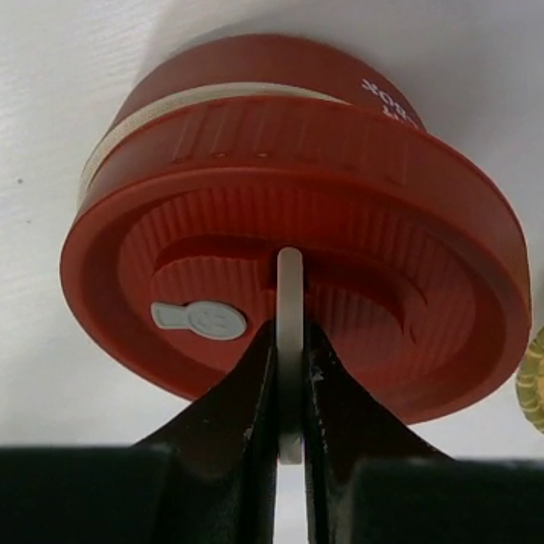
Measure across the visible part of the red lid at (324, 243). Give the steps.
True span ≈ 9.2 cm
Edges: (79, 217), (525, 266)
Span in the image = √((525 − 79)² + (266 − 217)²) = 449 px
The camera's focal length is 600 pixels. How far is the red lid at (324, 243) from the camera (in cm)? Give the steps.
Depth = focal length × true span ÷ span in the image = 600 × 9.2 ÷ 449 = 12.3 cm
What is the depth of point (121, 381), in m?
0.320
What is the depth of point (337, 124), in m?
0.111
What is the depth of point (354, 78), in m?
0.166
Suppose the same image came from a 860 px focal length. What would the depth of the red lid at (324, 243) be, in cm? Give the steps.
Depth = focal length × true span ÷ span in the image = 860 × 9.2 ÷ 449 = 17.6 cm
